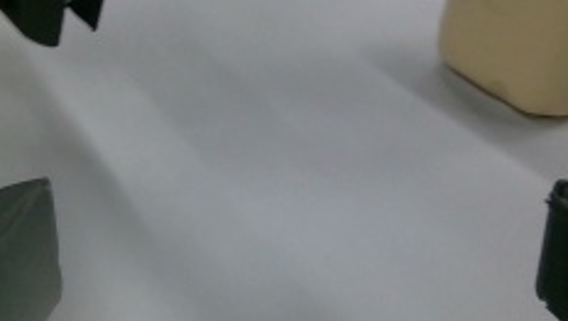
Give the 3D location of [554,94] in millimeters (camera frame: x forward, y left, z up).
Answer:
(241, -118, 29)

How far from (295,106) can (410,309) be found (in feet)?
0.409

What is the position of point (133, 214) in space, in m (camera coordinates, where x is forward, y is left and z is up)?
(0.227, 0.066, -0.023)

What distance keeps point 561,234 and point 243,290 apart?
13.1cm

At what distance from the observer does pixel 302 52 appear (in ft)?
1.027

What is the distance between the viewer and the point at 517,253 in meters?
0.204

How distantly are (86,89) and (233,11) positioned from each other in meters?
0.114

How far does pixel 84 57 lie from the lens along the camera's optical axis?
0.325 meters

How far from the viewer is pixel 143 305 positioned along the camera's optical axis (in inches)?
7.66

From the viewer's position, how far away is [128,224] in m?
0.223

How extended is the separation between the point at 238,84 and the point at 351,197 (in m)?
0.102

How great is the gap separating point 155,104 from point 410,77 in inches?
5.40

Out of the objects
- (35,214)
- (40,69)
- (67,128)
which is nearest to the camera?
(35,214)

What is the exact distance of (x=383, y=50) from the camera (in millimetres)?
309

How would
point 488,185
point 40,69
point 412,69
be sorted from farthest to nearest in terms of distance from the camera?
point 40,69 > point 412,69 > point 488,185

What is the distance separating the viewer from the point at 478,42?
0.258 meters

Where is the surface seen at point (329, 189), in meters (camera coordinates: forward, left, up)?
(0.232, -0.019, -0.013)

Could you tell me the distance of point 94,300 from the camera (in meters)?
0.197

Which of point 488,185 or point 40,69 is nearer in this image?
point 488,185

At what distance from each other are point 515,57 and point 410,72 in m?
0.061

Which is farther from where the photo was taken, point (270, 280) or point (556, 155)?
point (556, 155)

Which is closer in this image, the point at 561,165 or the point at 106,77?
the point at 561,165

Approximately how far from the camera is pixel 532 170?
0.235 metres
